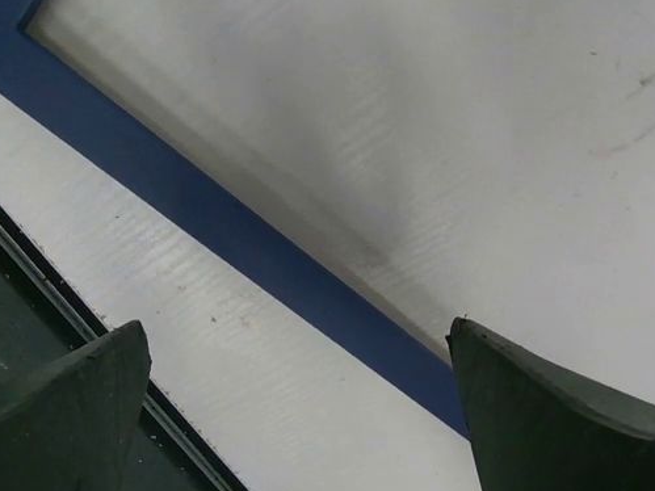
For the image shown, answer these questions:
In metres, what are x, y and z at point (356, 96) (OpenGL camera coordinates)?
(0.010, 0.054, -0.190)

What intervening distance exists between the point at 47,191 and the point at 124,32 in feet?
0.216

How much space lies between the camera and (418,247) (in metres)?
0.210

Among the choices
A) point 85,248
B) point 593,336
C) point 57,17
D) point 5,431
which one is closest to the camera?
point 5,431

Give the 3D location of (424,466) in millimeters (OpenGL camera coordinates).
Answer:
(47, -108, -245)

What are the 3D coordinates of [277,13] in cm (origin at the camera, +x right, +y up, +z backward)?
(-1.7, 7.9, -17.9)

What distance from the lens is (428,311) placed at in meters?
0.219

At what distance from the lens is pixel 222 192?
0.610 feet

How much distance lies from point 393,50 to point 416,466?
7.37 inches

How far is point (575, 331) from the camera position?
22.8cm

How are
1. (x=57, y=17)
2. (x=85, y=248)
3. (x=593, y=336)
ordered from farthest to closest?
(x=593, y=336) → (x=85, y=248) → (x=57, y=17)

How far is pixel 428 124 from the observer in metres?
0.195

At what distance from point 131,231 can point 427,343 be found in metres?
0.132

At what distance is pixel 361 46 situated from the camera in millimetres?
184

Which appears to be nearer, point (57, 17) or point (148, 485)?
point (57, 17)

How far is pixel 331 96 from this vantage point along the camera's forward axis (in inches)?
7.43

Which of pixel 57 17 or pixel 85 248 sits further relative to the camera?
pixel 85 248

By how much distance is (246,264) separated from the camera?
19.4 centimetres

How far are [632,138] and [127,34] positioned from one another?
7.48 inches

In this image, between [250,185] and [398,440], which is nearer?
[250,185]

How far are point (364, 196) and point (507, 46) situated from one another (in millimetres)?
73

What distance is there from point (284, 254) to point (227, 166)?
0.039 m

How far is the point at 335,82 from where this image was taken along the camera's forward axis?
0.187 m
